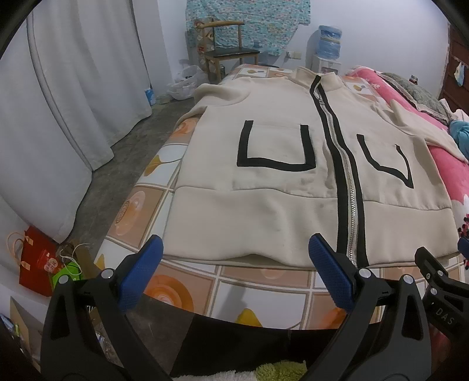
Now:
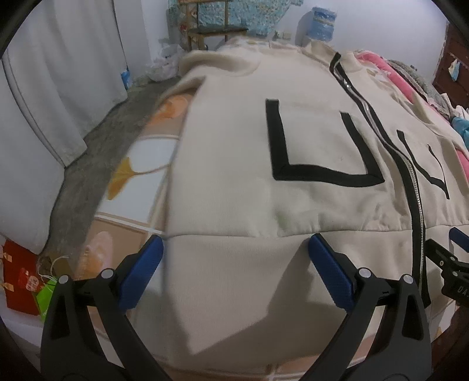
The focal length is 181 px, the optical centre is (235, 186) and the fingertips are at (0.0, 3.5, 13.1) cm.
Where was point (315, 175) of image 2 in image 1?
[261, 163]
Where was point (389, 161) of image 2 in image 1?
[328, 155]
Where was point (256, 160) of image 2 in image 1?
[228, 156]
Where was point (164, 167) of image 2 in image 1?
[178, 160]
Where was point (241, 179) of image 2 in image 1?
[218, 165]
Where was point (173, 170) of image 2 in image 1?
[182, 160]
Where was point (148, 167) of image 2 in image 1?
[169, 160]
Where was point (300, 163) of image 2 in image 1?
[254, 157]
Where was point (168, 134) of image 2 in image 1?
[181, 143]
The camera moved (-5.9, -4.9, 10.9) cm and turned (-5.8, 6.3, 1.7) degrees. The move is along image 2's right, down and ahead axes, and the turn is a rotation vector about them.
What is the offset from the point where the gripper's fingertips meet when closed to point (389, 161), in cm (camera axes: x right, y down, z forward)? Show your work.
Match in image 1: (328, 155)
Lens distortion: too large to triangulate
Depth by eye ≈ 14.6 cm
Right of the camera ≈ 17.3 cm
Down from the camera ≈ -2.8 cm
Offset = (right, down, depth) − fingertips = (17.3, -2.8, 14.6) − (0.0, 3.5, 13.1) = (17.3, -6.3, 1.5) cm
Would the fingertips close on that exact spot? no
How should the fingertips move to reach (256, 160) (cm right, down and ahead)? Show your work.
Match in image 1: (228, 156)
Lens distortion: small
With the camera's turn undone = (228, 156) rotated by (5.8, -6.3, -1.7) degrees = (206, 137)
Disparity in x = 206 − 256 = -50 px
Pixels from centre = 206 − 235 = -29 px
Depth = (focal length × move right − pixels from centre × move ahead) / disparity = (181 × (-5.9) − (-29) × 10.9) / (-50) = (-1067.9 − (-316.1)) / (-50) = -751.8 / (-50) = 15.0 cm
Right of the camera = (x − centre x) × depth / focal length = (256 − 235) × 15.0 / 181 = 1.7 cm
Down from the camera = (y − centre y) × depth / focal length = (160 − 186) × 15.0 / 181 = -2.2 cm
Offset = (right, down, depth) − fingertips = (1.7, -2.2, 15.0) − (0.0, 3.5, 13.1) = (1.7, -5.7, 1.9) cm
Would the fingertips close on that exact spot? no
